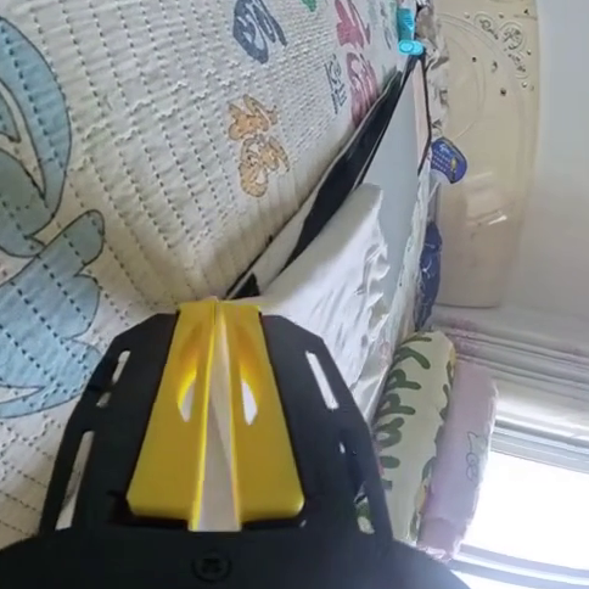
[request] Range to the point at x=62, y=213?
[reply] about 3.9 in
[request] the depth at the point at x=129, y=83?
[reply] about 4.4 in
[request] How far do you reckon the point at x=410, y=351 is from the point at x=437, y=391?
[reply] about 7.9 in
[request] Distance of the point at x=62, y=213 relative to the point at x=175, y=208?
[reply] about 2.3 in
[request] How far back from the lens is the point at x=410, y=351?
[reply] about 53.3 in
